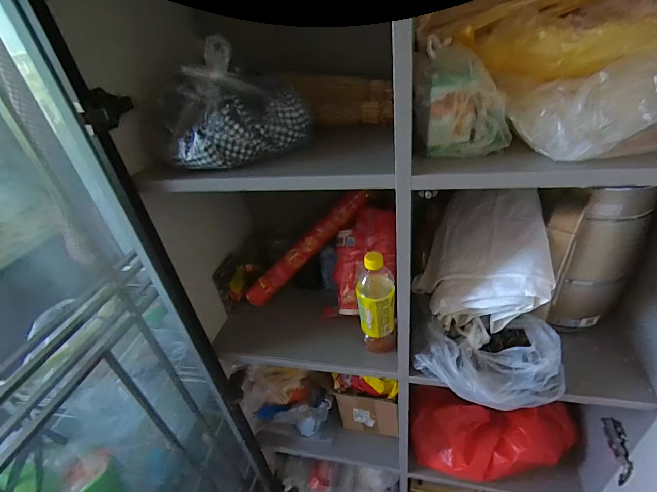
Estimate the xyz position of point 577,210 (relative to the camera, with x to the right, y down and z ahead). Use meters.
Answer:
(0.358, -0.052, 0.500)

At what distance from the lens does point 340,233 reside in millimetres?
759

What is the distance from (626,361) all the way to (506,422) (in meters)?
0.304

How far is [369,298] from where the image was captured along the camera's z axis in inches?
23.80

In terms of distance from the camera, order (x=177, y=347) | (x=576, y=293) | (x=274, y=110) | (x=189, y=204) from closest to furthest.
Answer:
(x=274, y=110), (x=576, y=293), (x=189, y=204), (x=177, y=347)

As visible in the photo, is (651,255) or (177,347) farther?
(177,347)

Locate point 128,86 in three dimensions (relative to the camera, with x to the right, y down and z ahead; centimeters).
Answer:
(-29.6, -23.6, 51.6)

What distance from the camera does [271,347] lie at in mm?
874

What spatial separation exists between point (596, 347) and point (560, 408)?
0.228 metres

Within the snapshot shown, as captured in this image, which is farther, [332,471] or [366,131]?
[332,471]

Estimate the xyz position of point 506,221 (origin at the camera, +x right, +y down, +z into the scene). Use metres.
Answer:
(0.283, -0.039, 0.552)

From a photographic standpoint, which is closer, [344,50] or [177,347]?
[344,50]

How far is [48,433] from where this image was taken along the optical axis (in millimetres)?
958

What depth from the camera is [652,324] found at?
0.568m

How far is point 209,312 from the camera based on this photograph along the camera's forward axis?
0.833 metres

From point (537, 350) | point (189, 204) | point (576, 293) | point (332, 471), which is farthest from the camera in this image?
point (332, 471)

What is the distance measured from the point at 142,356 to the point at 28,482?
0.404 meters

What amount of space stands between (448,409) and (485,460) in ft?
0.419

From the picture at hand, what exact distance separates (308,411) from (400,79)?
0.851m

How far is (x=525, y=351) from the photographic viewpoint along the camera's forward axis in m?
0.555

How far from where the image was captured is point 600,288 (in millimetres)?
628

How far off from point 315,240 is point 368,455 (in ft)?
2.405

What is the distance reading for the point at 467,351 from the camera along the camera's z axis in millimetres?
605
